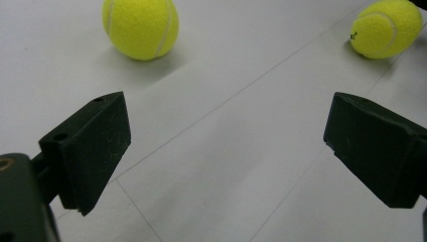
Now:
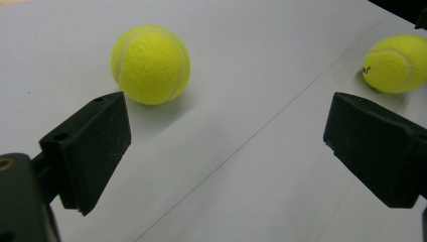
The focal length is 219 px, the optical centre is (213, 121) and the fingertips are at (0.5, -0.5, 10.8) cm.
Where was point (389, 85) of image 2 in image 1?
[375, 48]
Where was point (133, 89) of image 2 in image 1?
[122, 38]
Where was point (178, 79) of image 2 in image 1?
[167, 35]
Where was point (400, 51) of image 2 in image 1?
[384, 13]
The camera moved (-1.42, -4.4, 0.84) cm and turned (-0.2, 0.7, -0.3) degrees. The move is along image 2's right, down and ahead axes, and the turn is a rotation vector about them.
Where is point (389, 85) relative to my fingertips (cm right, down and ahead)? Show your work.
Match in image 1: (375, 48)
Lens distortion: small
Corrected for the turn = (375, 48) rotated by (0.2, -0.7, 0.3) degrees = (371, 49)
Disparity in y = 49 - 85 = -36 px
Pixels from centre = 49 - 121 = -72 px
Depth = (focal length × move down - pixels from centre × move ahead) / disparity = (219 × (-4.4) - (-72) × 0.84) / (-36) = (-963.6 - (-60.48)) / (-36) = -903.12 / (-36) = 25.1 cm
Right of the camera ≈ 20.4 cm
Down from the camera ≈ -4.2 cm
Offset = (right, down, depth) - fingertips = (20.4, -4.2, 25.1) - (0.5, -0.5, 10.8) = (19.9, -3.7, 14.3) cm
If I closed now, would that point be between the fingertips? no
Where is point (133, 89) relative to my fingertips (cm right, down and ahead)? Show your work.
Match in image 1: (122, 38)
Lens distortion: small
Corrected for the turn = (122, 38) rotated by (0.2, -0.7, 0.3) degrees = (119, 36)
Disparity in y = 36 - 89 = -53 px
Pixels from centre = 36 - 121 = -85 px
Depth = (focal length × move down - pixels from centre × move ahead) / disparity = (219 × (-4.4) - (-85) × 0.84) / (-53) = (-963.6 - (-71.4)) / (-53) = -892.2 / (-53) = 16.8 cm
Right of the camera = (x - centre x) × depth / focal length = (133 - 213) × 16.8 / 219 = -6.1 cm
Down from the camera = (y - centre y) × depth / focal length = (89 - 121) × 16.8 / 219 = -2.5 cm
Offset = (right, down, depth) - fingertips = (-6.1, -2.5, 16.8) - (0.5, -0.5, 10.8) = (-6.6, -2.0, 6.0) cm
If I closed now, would that point be between the fingertips? no
